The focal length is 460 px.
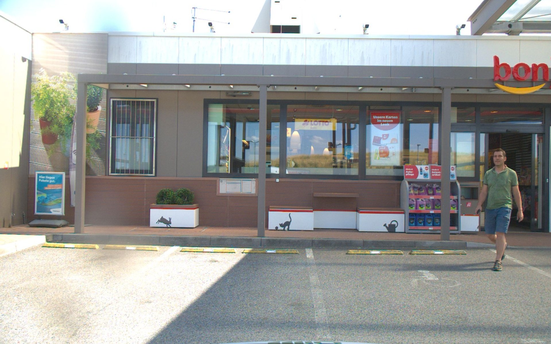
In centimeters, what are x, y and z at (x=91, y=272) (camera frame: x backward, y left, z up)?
(-677, 275, -143)

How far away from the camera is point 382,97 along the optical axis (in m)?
10.8

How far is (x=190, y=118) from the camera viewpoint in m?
10.9

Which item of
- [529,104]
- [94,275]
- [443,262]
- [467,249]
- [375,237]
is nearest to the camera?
[94,275]

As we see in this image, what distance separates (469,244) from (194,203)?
234 inches

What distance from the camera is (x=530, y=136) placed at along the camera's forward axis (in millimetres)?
13295

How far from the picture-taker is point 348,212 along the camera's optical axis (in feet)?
35.1

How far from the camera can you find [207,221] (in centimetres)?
1080

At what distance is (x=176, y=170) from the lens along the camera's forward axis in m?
10.9

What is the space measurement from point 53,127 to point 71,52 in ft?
5.70

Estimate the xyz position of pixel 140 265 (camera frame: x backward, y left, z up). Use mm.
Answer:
(-7259, 2191, -1435)

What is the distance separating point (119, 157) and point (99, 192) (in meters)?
0.89

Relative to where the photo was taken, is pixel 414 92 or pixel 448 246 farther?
pixel 414 92

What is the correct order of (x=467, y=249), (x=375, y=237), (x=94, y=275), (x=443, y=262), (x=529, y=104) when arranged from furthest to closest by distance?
(x=529, y=104) > (x=375, y=237) > (x=467, y=249) > (x=443, y=262) > (x=94, y=275)

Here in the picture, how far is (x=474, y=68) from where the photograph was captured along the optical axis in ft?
35.5

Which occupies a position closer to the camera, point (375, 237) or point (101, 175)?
point (375, 237)

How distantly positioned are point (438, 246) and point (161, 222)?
5.91m

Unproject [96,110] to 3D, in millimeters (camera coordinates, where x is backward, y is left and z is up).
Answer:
(-10890, 4303, 1320)

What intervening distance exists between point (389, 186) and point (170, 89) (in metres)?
5.54

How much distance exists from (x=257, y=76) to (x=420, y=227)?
4.94 metres

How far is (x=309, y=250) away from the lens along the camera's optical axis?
28.5 ft

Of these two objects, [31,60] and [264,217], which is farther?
[31,60]

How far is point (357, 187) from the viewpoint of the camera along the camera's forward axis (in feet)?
35.4
